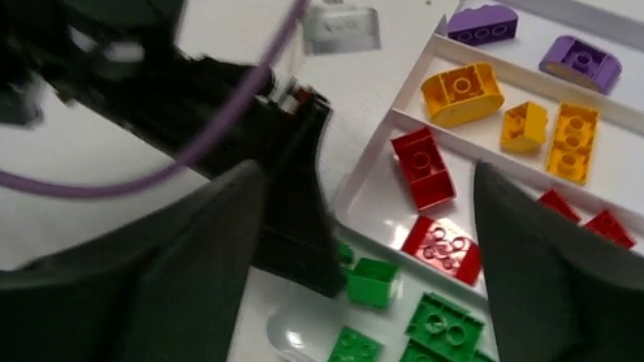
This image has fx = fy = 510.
1. what side of the gripper is the green lego at column 355, row 353 on, horizontally speaking, in this image?
1: left 2: right
1
2. Does the gripper undershoot the green lego at column 355, row 353 with its fingertips when it advances 0.03 m in its pointing direction?
1: No 2: Yes
1
